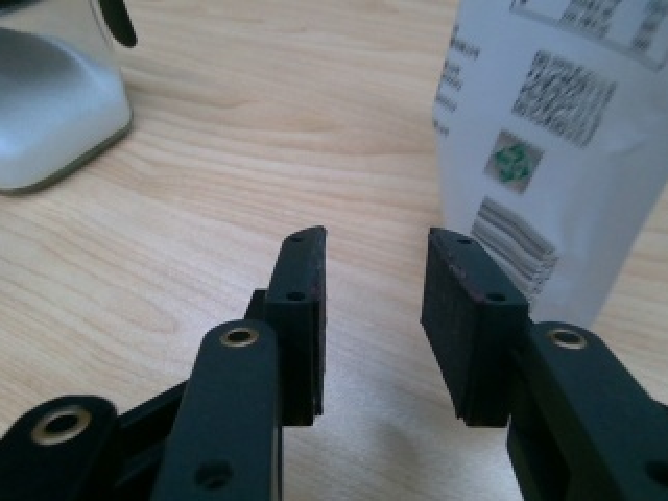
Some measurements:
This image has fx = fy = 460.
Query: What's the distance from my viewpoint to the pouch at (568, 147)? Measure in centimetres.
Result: about 10.0 centimetres
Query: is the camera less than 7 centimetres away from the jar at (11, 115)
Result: no
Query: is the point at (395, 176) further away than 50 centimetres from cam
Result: no
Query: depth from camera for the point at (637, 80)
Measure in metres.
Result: about 0.085 metres
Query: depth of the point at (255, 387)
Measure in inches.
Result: about 2.3 inches
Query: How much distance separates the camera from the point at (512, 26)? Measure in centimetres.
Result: about 10.5 centimetres
